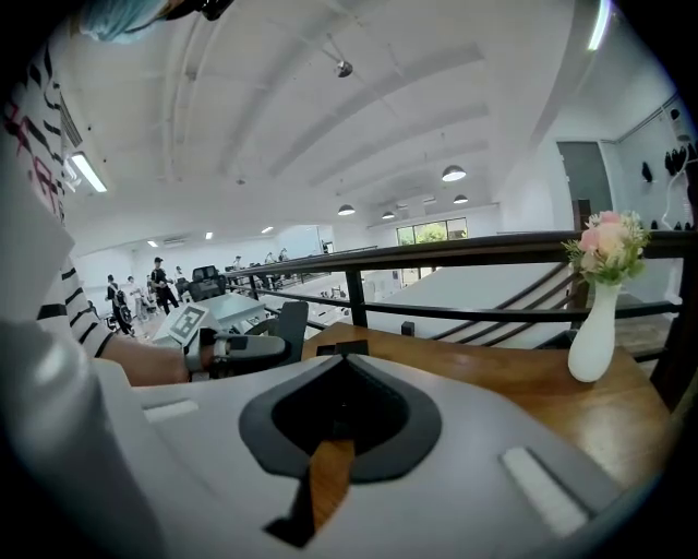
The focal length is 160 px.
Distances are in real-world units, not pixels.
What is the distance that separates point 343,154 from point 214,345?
18.162 feet

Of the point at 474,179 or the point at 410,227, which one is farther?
the point at 410,227

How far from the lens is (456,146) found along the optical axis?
3418 mm

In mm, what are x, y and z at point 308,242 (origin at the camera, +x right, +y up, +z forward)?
(-1541, 1397, 6534)

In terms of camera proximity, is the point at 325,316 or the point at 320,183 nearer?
the point at 325,316

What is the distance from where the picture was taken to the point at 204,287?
2.250m

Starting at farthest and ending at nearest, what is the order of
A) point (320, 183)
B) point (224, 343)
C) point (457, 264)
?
point (320, 183), point (457, 264), point (224, 343)

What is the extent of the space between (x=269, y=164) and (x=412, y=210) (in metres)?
5.630

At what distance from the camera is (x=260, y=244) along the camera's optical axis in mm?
5786

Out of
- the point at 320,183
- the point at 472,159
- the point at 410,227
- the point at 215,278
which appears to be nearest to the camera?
the point at 215,278

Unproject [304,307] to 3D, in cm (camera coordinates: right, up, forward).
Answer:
(-7.2, -5.2, 28.0)

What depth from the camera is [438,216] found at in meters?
6.102

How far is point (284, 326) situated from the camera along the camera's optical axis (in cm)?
25.8

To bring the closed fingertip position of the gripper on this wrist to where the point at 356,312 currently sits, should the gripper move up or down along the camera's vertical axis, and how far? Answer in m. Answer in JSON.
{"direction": "down", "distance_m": 0.110}

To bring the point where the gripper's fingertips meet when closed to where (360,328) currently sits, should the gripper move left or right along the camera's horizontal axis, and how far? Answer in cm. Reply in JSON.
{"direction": "right", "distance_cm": 7.1}

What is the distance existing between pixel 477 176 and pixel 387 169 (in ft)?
9.961

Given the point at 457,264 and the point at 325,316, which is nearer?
the point at 457,264

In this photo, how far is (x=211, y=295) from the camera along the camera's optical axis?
230.1 cm

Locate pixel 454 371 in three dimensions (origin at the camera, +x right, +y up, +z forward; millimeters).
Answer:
(303, -265, 380)

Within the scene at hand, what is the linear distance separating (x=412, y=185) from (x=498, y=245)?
21.509 feet

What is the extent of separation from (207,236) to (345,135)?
5436mm

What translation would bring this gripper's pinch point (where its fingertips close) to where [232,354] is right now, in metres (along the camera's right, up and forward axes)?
(-0.154, -0.056, 0.089)

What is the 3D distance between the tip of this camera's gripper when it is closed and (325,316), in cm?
455.8

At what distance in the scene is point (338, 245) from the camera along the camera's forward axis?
265.35 inches

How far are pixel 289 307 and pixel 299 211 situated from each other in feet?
20.598

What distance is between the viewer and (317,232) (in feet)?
21.595

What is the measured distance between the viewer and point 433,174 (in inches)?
188.88
